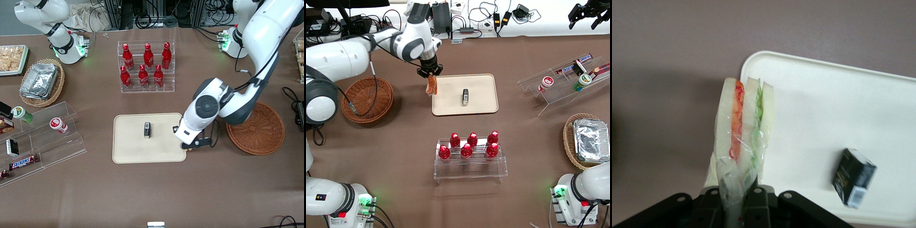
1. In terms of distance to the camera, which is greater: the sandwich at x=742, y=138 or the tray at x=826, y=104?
The tray.
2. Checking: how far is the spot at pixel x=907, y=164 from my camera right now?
32.9 centimeters.
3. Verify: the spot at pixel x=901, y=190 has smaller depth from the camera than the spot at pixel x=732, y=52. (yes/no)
No.
